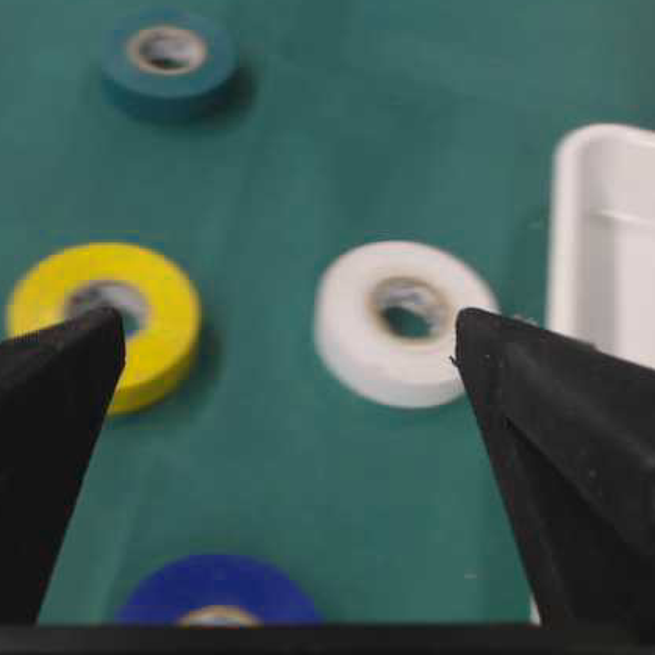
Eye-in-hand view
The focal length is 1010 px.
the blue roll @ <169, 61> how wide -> Roughly 2.6 in
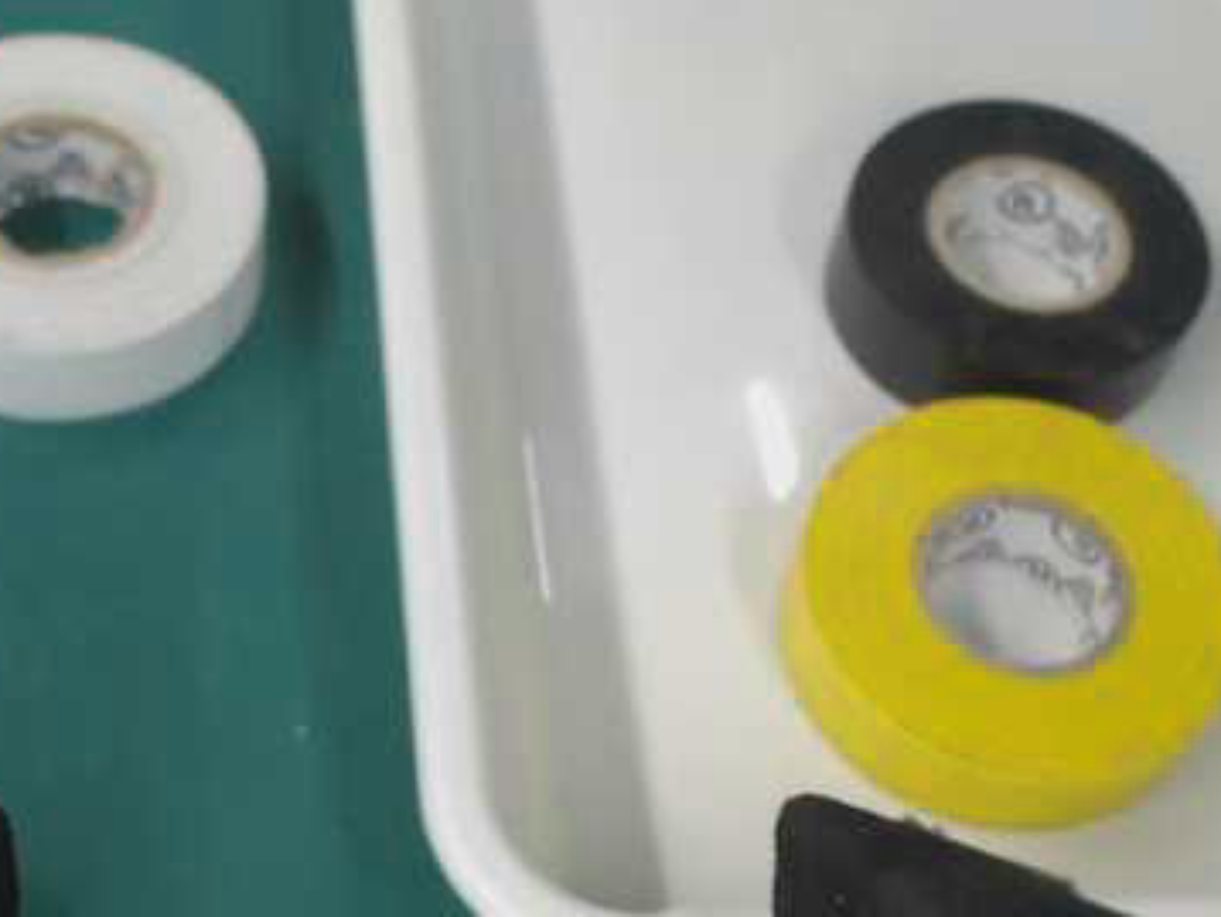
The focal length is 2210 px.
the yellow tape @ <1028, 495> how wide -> Roughly 2.9 in
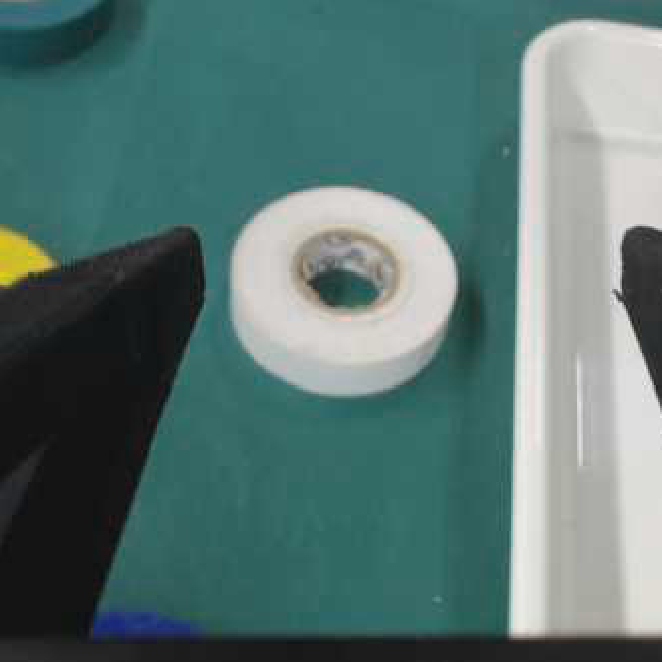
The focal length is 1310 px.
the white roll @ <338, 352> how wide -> Roughly 2.9 in
